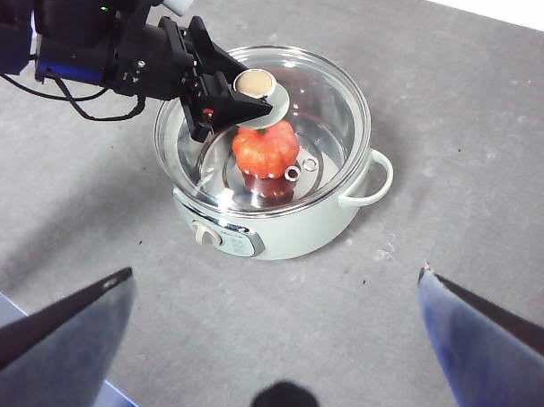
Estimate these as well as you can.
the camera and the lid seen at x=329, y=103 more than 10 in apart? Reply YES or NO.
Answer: YES
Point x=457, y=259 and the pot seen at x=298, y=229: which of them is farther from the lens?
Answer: Probably point x=457, y=259.
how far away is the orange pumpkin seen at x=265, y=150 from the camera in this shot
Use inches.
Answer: The depth is 18.9 in.
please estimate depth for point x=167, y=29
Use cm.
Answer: It's roughly 37.0 cm from the lens.
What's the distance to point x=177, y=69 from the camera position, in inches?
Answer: That's 14.6 in.
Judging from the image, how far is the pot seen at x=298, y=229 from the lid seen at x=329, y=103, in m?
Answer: It's about 0.182 m.
